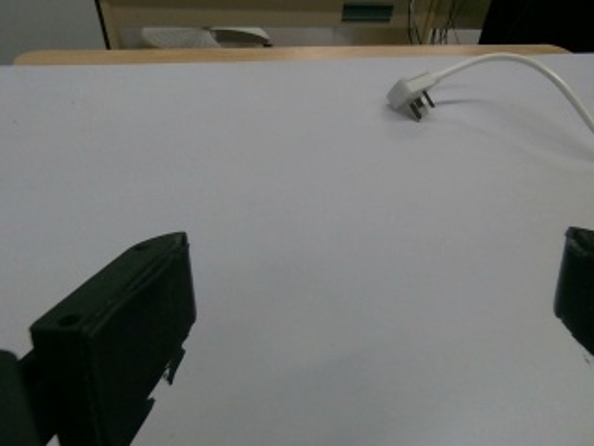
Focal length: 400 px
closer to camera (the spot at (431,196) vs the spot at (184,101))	the spot at (431,196)
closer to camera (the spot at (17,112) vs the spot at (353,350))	the spot at (353,350)
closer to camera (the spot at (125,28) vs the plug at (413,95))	the plug at (413,95)
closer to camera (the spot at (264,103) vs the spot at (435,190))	the spot at (435,190)
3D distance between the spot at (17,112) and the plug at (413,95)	316 mm
